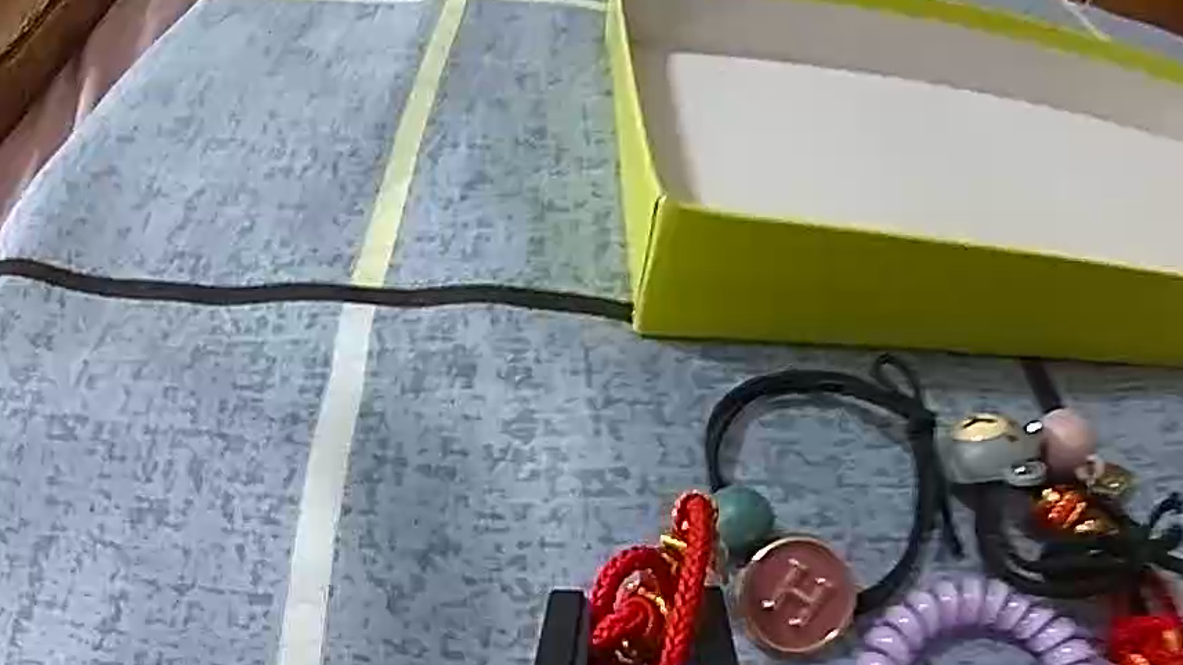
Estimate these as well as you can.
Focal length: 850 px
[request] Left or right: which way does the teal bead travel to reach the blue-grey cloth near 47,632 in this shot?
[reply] left
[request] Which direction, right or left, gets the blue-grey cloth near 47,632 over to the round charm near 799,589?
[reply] right
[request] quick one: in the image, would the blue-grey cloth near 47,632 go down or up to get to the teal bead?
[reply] up
